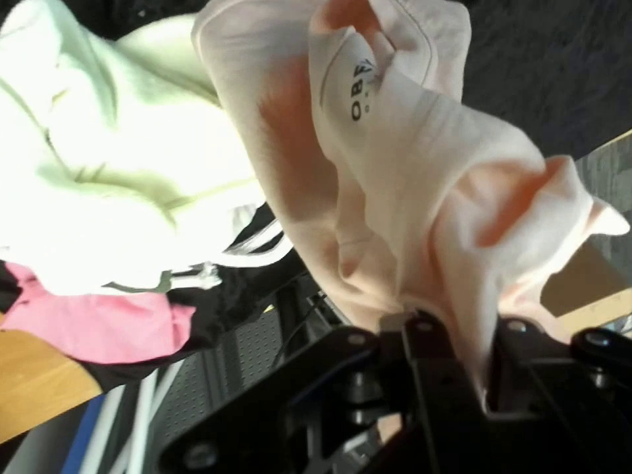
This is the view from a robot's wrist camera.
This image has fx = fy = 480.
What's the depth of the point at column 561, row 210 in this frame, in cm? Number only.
13.7
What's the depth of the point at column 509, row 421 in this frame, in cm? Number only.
9.2
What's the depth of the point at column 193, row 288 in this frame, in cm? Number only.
54.5
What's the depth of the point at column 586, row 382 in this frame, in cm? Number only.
9.3
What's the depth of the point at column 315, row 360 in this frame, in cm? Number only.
11.2
